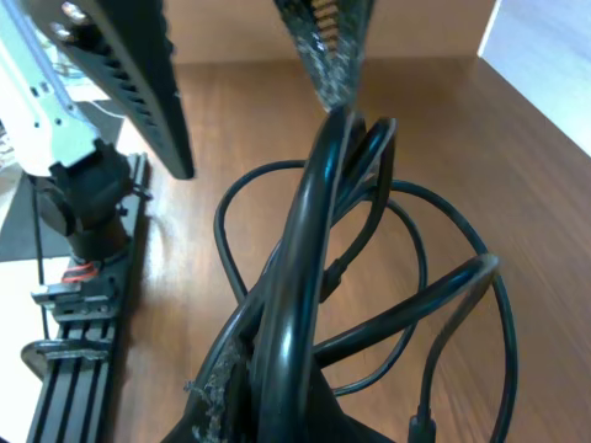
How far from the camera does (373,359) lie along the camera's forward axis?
1.401 ft

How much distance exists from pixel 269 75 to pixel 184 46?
202 millimetres

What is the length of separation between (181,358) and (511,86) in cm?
86.7

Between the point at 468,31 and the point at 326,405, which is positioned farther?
the point at 468,31

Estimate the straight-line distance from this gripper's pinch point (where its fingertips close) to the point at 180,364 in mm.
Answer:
353

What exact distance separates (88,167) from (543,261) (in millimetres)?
558

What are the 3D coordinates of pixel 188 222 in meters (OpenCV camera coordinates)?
(-0.150, 0.001, 0.550)

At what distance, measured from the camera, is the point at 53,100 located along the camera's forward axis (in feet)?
1.085

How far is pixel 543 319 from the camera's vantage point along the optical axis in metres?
0.479

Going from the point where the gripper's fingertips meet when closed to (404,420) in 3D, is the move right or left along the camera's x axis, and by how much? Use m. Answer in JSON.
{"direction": "right", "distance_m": 0.110}

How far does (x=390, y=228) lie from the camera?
56.6cm

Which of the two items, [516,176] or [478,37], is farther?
[478,37]

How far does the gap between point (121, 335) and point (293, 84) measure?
2.024ft

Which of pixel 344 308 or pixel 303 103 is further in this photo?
pixel 303 103

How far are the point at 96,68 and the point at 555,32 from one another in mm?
896

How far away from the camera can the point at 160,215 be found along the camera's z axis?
55.4 cm

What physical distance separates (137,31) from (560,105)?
870 mm

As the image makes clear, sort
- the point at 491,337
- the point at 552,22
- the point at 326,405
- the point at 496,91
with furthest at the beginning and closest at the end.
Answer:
the point at 496,91
the point at 552,22
the point at 491,337
the point at 326,405

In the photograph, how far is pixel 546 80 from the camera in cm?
80.2

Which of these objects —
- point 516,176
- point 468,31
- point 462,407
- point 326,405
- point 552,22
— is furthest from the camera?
point 468,31

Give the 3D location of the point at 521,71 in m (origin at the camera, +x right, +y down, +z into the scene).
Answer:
(0.470, -0.313, 0.863)

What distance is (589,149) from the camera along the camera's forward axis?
2.355 ft

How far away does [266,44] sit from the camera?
2.931 ft

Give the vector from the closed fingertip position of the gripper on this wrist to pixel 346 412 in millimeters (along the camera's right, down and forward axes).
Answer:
(55, 150, 294)

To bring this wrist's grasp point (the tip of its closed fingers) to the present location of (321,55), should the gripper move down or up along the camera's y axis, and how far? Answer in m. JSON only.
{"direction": "up", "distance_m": 0.108}

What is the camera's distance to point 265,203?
23.01 inches

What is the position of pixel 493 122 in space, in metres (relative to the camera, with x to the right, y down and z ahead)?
(0.372, -0.188, 0.780)
